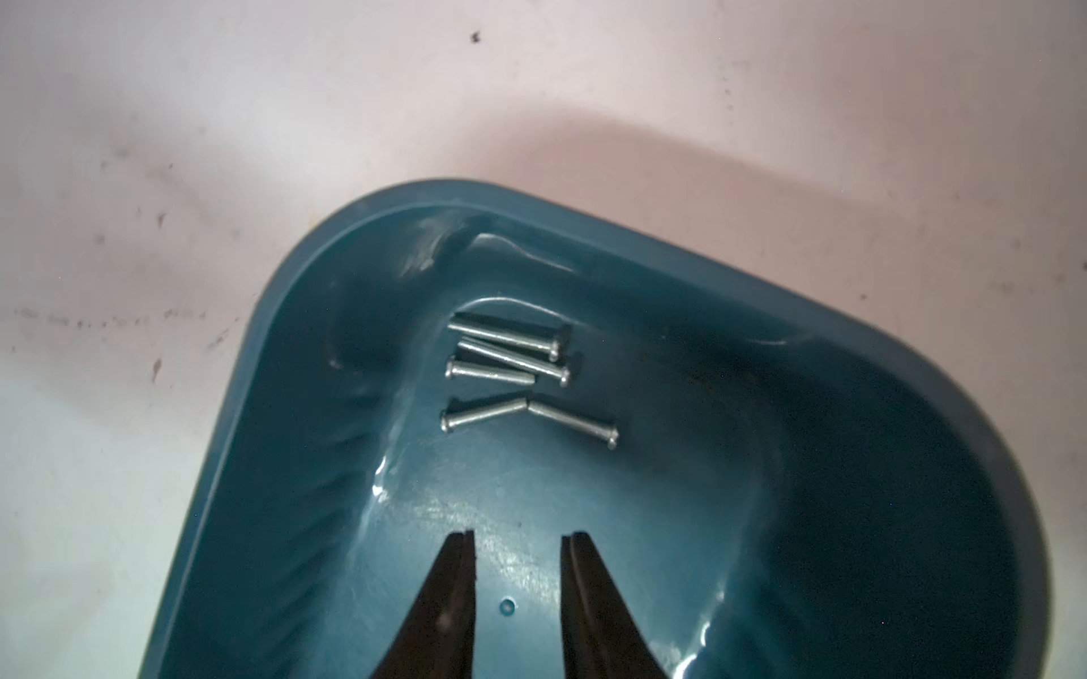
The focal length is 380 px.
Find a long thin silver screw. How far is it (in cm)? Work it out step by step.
Location: (606, 432)
Edges: (533, 400), (617, 439)
Size in pixels = √((617 - 533)² + (439 - 400)²) = 93 px
Physical size ≈ 3.3 cm
Depth = focal length × physical size / size in pixels = 380 × 3.3 / 93 = 13.5 cm
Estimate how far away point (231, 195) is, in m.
0.163
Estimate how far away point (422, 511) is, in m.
0.151
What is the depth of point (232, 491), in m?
0.108
